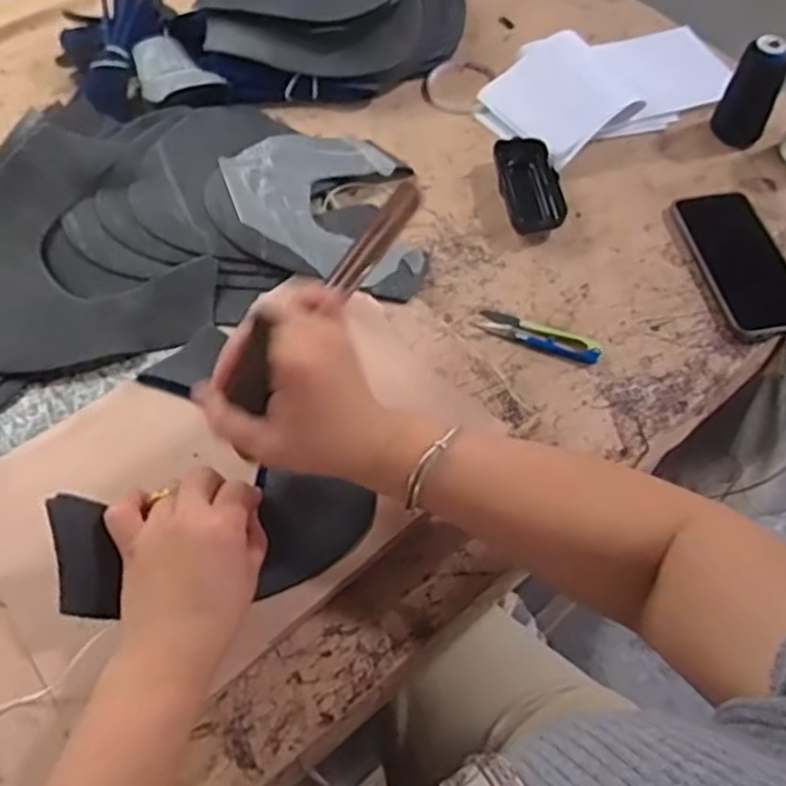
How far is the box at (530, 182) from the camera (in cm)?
67.8
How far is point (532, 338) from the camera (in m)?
0.584
